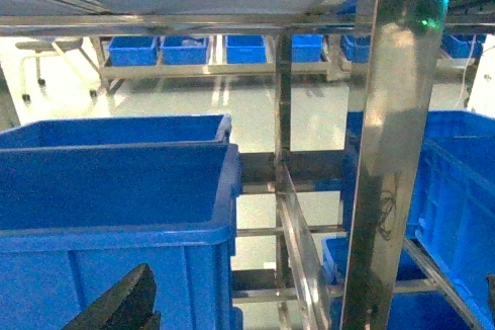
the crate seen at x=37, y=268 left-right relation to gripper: left
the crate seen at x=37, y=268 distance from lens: 14.1 in
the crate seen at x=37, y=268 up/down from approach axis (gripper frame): down by 6.9 in
